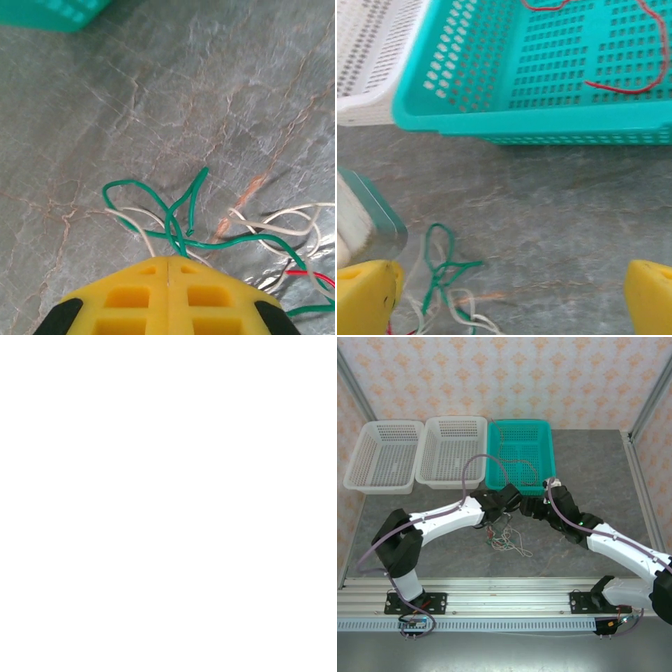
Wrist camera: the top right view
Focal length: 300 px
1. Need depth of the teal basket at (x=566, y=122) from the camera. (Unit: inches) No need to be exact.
approx. 6 in
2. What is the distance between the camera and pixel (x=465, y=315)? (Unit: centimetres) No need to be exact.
approx. 26 cm
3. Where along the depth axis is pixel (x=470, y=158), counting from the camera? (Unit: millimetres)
approx. 324 mm
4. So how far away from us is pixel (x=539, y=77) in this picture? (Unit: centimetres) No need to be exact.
approx. 32 cm
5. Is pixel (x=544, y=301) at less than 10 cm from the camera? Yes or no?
no
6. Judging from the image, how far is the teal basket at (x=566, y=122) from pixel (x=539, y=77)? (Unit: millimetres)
approx. 173 mm
